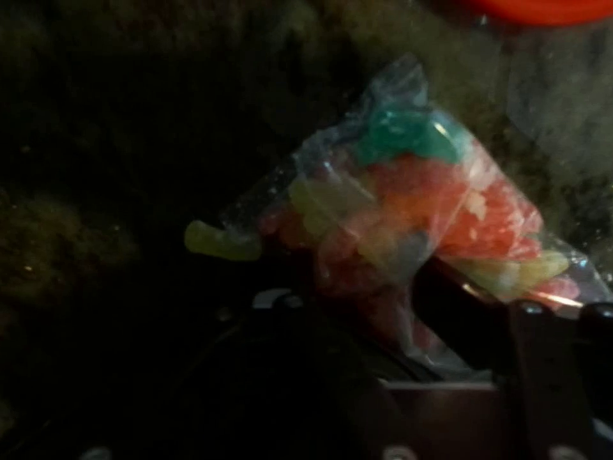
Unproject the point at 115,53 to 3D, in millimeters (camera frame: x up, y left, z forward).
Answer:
(55, 60, 143)

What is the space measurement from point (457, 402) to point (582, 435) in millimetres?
23

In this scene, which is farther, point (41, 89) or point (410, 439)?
point (41, 89)

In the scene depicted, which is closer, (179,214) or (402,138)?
(402,138)

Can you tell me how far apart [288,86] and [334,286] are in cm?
6.6

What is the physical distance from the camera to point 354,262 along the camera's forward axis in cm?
15.0

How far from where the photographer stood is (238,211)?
0.563 feet

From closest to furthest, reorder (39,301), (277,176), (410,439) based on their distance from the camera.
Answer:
(410,439), (277,176), (39,301)

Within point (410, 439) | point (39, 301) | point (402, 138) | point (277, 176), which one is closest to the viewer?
point (410, 439)

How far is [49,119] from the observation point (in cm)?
15.4

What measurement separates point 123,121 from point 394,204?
0.09 meters

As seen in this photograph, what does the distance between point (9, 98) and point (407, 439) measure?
6.19 inches

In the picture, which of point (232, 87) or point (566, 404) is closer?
point (566, 404)

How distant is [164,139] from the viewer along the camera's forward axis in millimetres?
159

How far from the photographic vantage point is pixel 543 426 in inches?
3.05

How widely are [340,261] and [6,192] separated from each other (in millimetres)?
127

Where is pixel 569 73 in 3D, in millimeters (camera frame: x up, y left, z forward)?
(48, -81, 150)

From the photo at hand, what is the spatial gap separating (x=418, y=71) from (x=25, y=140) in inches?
5.28

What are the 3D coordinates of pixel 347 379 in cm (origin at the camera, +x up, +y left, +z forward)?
(-2.8, -0.8, 9.0)

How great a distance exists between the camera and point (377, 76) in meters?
0.15

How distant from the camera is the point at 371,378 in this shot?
3.58 inches

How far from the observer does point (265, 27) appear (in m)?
0.14

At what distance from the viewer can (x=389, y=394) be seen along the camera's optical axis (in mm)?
87
